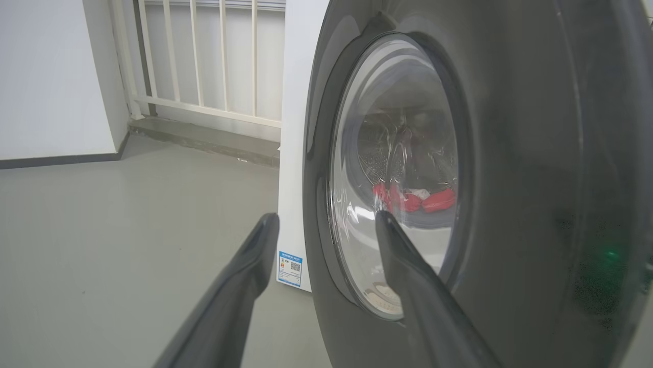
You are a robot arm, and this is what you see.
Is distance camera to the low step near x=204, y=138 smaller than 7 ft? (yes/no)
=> yes
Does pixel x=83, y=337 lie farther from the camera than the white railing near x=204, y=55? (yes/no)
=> no
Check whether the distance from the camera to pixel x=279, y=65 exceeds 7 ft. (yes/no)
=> no
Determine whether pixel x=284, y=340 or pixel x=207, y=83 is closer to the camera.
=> pixel x=284, y=340
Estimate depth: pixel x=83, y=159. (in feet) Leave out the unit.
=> 4.3
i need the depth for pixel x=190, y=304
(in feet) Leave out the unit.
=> 2.1
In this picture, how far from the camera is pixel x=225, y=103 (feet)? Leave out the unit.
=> 4.8
